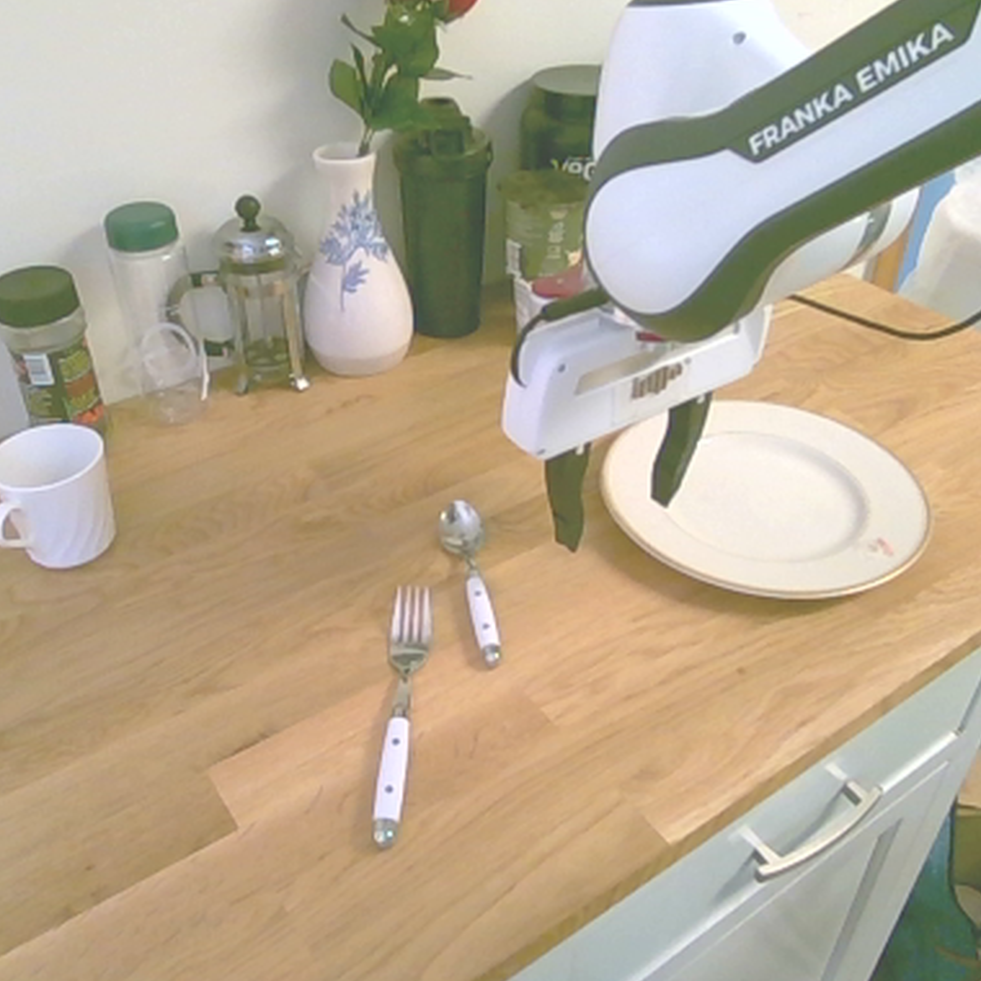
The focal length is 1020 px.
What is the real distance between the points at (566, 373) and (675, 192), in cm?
17.7
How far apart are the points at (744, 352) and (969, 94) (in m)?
0.339
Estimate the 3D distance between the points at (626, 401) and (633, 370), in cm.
2.0
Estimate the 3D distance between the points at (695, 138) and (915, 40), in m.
0.090
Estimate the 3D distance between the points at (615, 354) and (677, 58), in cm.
16.9
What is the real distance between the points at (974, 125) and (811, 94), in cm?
5.8
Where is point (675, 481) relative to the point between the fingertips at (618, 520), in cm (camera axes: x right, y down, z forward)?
3.9, -2.8, -0.5
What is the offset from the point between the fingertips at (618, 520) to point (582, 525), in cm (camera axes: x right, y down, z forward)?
-3.1, 0.2, -4.0
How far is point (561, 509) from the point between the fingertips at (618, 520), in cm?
6.1
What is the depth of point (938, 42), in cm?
33.9
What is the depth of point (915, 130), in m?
0.355
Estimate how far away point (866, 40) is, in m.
0.356
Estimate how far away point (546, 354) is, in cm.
57.8
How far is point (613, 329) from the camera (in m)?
0.594
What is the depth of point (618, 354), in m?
0.605
